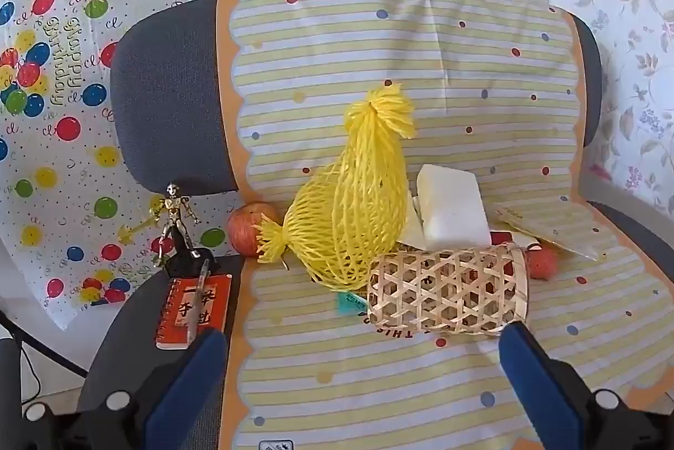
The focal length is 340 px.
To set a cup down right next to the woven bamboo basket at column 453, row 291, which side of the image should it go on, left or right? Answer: right
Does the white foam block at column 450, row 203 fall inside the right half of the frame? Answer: yes
